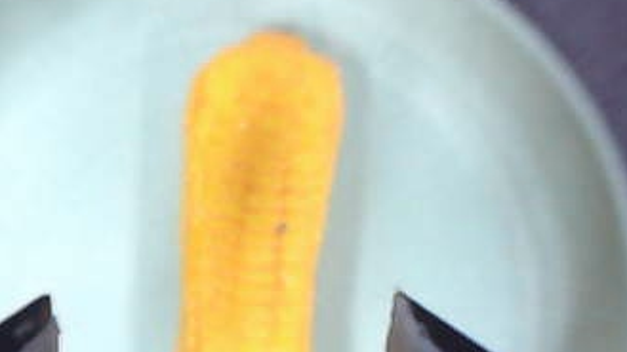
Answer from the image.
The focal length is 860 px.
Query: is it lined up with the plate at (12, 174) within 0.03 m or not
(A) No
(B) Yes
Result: A
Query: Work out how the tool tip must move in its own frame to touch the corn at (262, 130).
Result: 0.009 m to the right, 0.005 m up, 0.071 m forward
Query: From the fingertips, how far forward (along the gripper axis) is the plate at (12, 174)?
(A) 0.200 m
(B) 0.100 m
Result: B
